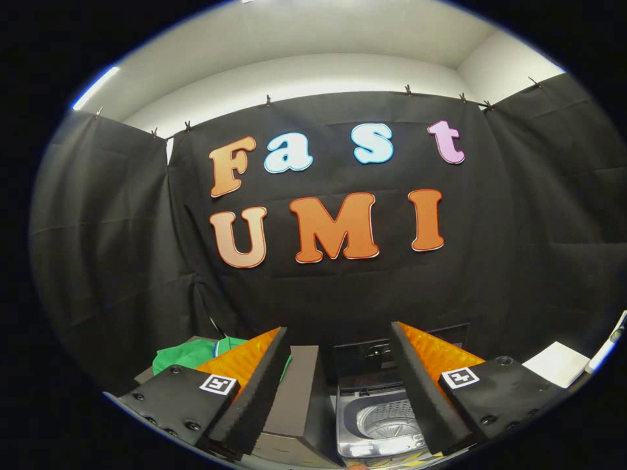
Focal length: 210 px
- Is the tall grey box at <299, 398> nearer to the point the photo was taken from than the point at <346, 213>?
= Yes
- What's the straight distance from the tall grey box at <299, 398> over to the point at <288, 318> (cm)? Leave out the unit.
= 78.1
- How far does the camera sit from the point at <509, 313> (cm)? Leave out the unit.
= 70.2
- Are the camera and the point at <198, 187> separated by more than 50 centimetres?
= Yes
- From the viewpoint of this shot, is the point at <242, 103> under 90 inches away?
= Yes
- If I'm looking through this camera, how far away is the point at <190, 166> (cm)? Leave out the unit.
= 109.6
